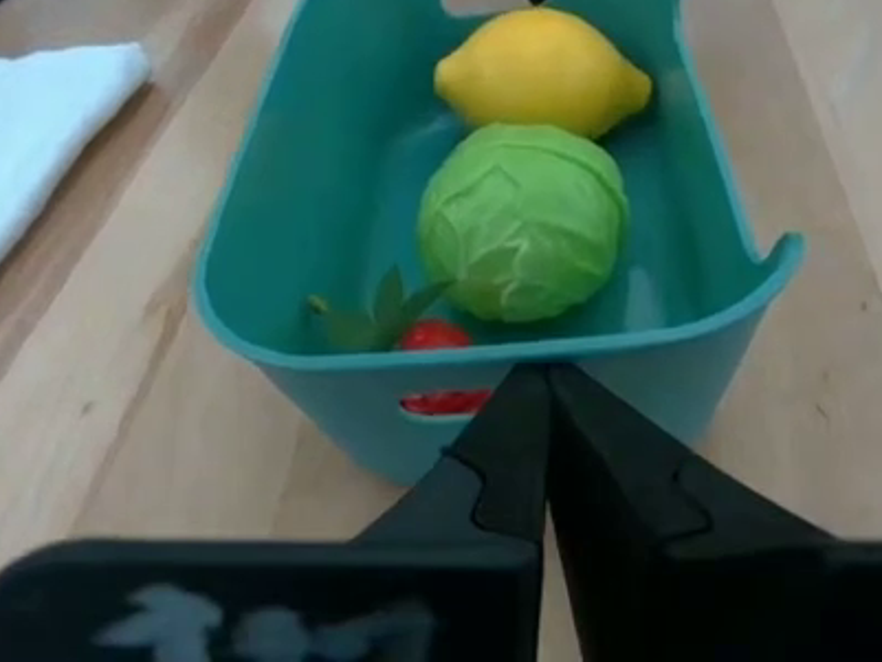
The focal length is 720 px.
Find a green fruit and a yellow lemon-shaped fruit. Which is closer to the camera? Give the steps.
Green fruit: at (524, 210), depth ≈ 16.6 cm
Yellow lemon-shaped fruit: at (535, 71), depth ≈ 20.3 cm
Comparison: 16.6 < 20.3
Closer: green fruit
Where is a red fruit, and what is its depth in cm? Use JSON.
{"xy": [432, 333], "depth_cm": 17.0}
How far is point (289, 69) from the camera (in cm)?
19.1
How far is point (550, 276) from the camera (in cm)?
16.6
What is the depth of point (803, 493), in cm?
15.0
